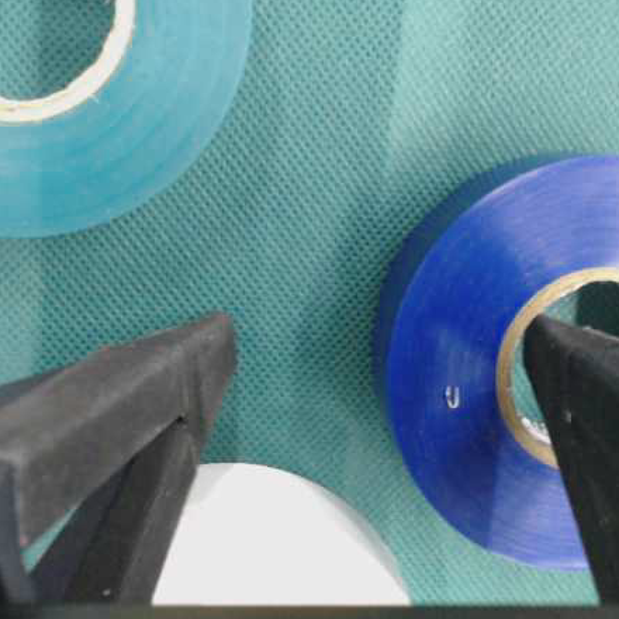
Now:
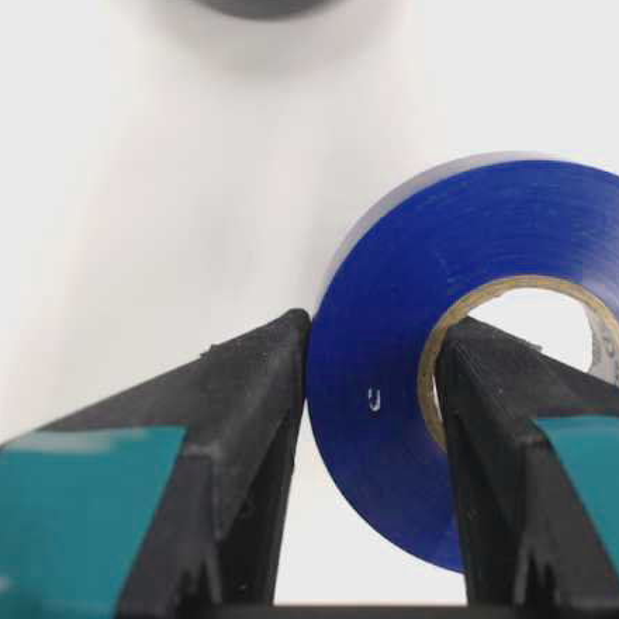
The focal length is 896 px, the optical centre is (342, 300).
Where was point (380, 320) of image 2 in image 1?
moved
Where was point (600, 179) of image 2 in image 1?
moved
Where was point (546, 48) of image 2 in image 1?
out of view
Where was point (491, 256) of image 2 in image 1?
moved
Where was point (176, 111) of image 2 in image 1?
out of view
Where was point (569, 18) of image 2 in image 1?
out of view
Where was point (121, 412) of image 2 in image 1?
on the gripper
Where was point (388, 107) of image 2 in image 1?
out of view
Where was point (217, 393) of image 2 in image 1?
on the gripper
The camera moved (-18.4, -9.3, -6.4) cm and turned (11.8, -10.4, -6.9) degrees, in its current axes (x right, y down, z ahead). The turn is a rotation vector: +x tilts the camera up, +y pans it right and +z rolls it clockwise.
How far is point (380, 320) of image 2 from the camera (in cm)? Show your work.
Match in image 1: it moved, so can't triangulate
Depth: about 13.2 cm
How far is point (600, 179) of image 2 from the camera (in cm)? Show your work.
Match in image 1: it moved, so can't triangulate
Depth: about 12.8 cm
